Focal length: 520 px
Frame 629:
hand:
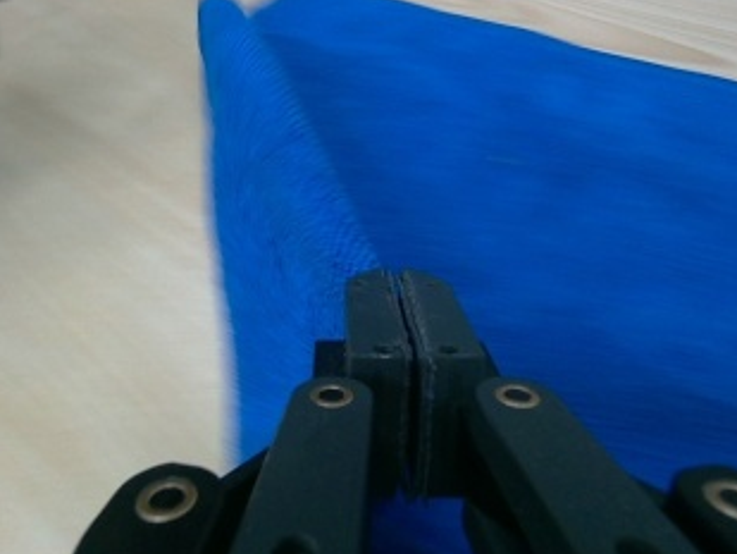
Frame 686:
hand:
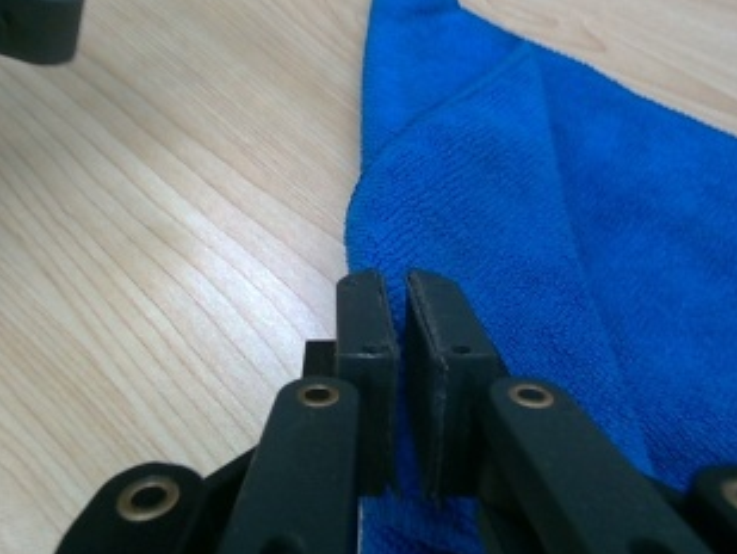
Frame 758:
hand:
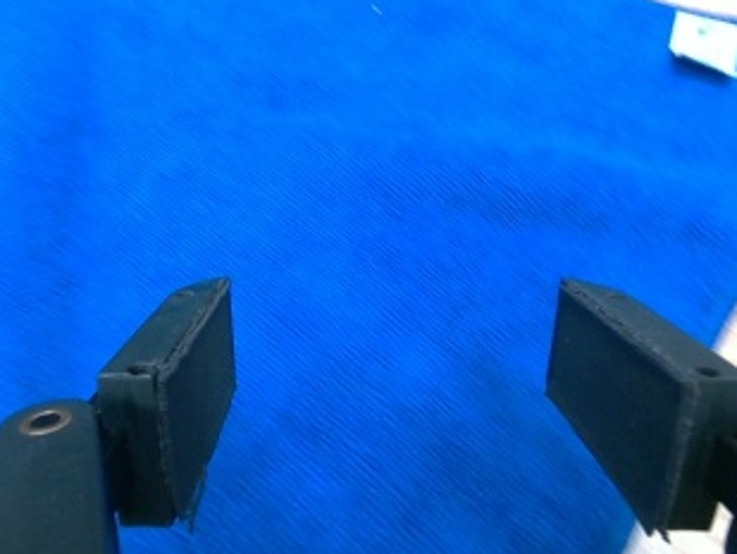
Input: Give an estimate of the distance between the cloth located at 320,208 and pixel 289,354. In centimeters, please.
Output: 4.5 cm.
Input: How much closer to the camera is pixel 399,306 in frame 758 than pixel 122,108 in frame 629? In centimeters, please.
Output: 10.8 cm.
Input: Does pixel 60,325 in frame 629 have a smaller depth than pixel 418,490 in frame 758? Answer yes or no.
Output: No.
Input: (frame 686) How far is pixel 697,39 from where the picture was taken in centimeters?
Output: 22.7 cm.
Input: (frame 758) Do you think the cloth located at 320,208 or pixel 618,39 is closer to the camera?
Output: The cloth located at 320,208.
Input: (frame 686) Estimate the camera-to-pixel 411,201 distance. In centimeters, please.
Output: 14.1 cm.
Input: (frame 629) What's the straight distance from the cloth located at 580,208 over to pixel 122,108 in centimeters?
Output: 21.0 cm.
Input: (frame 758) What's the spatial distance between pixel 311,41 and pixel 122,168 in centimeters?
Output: 8.0 cm.
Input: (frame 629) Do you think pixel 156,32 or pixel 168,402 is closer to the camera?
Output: Pixel 168,402.
